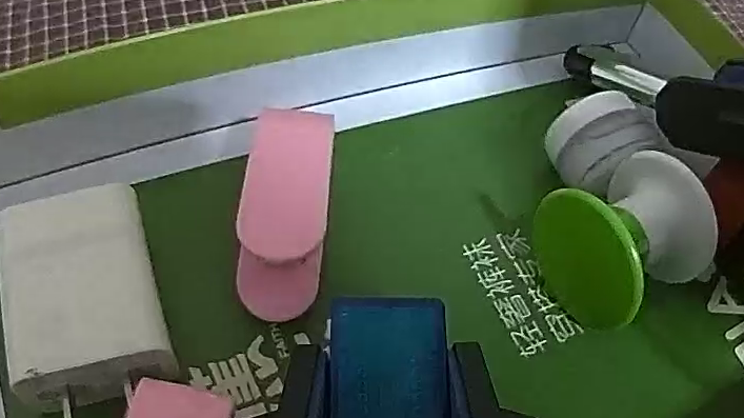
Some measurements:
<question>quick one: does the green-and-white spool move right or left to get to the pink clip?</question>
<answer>left</answer>
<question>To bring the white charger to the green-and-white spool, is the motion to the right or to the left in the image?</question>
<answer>right</answer>
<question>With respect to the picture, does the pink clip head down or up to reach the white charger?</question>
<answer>down</answer>
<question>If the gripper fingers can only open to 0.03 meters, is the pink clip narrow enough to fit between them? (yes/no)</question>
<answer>Yes.</answer>
